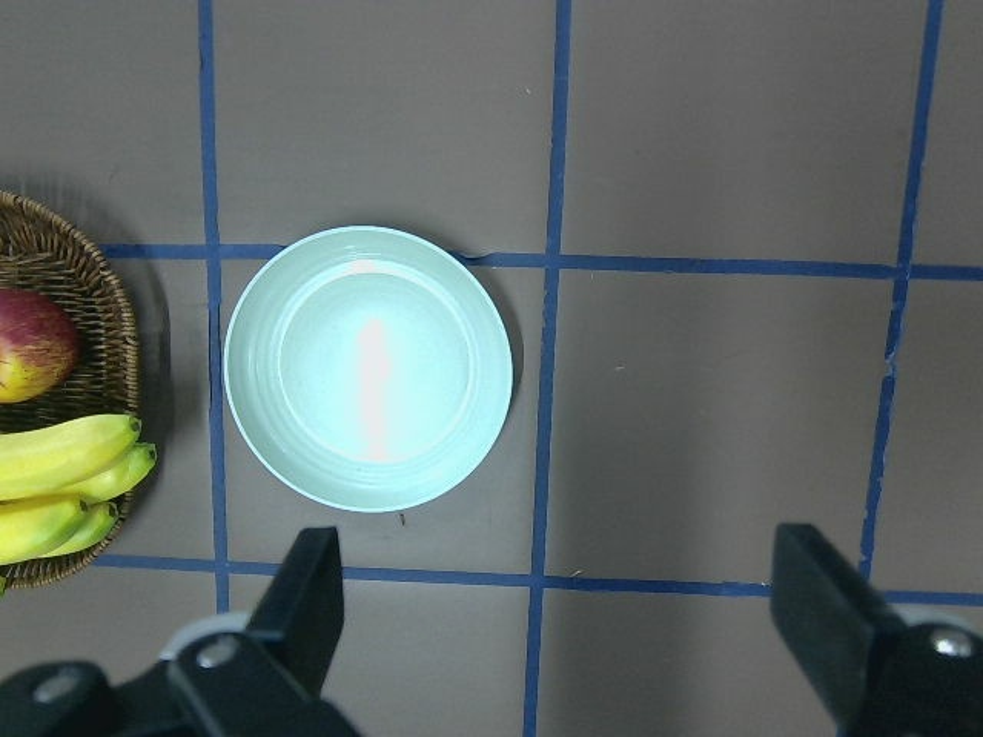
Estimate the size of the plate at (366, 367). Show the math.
Actual span ≈ 19.9 cm
Edge pixels: (264, 266), (469, 471)
Span in pixels = √((469 - 264)² + (471 - 266)²) = 290 px
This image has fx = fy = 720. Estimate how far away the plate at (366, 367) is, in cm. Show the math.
Depth = focal length · actual span / span in pixels = 720 · 19.9 / 290 = 49.4 cm
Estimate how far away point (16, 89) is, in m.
0.49
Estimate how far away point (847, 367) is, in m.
0.51
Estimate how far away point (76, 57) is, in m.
0.49
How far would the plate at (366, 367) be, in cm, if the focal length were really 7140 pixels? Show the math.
Depth = focal length · actual span / span in pixels = 7140 · 19.9 / 290 = 490.0 cm
